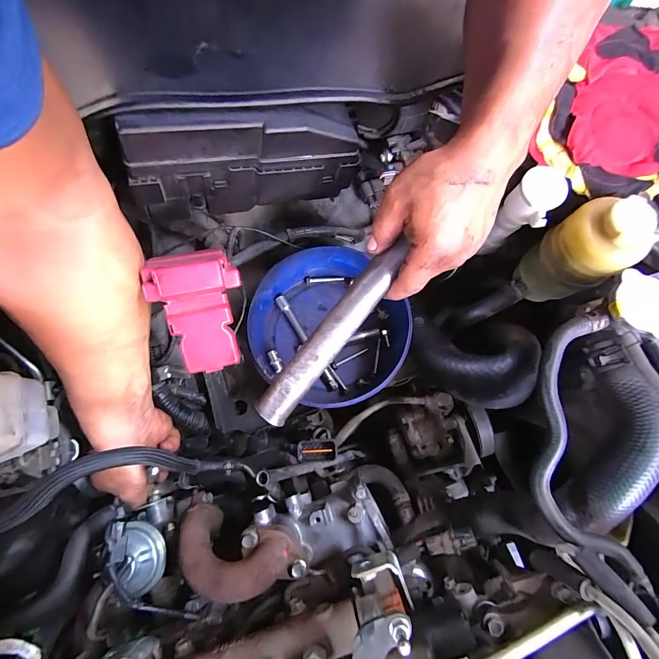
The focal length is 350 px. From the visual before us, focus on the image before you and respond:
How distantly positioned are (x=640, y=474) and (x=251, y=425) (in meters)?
0.40

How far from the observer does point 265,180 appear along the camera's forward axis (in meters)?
0.35

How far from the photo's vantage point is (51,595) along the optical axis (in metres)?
0.37

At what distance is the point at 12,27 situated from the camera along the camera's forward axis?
17.3 centimetres

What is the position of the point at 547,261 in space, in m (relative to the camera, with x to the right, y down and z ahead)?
(0.229, -0.072, 0.364)

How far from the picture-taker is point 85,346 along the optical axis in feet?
0.96

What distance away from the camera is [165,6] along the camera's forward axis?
294 millimetres

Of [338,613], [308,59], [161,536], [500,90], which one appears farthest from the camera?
[161,536]

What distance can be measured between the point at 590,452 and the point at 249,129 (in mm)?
429

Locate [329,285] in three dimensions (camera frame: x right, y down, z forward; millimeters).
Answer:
(0, -64, 506)

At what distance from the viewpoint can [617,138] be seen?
34.5cm

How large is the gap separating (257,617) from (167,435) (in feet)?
0.70

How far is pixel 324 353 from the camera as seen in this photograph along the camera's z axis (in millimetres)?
326

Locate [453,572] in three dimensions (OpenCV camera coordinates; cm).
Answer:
(12.5, 24.5, 34.9)

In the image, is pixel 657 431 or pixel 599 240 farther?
pixel 599 240

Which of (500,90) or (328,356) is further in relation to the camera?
(328,356)

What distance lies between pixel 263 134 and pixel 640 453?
16.47 inches

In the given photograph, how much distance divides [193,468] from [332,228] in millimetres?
341

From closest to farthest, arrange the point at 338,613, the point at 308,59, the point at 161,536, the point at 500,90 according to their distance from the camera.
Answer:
the point at 500,90 < the point at 338,613 < the point at 308,59 < the point at 161,536

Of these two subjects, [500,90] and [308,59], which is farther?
[308,59]

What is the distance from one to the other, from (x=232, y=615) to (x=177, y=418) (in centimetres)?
22.3

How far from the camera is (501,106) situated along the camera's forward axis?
0.802 ft

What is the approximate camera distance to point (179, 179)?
32.2 cm
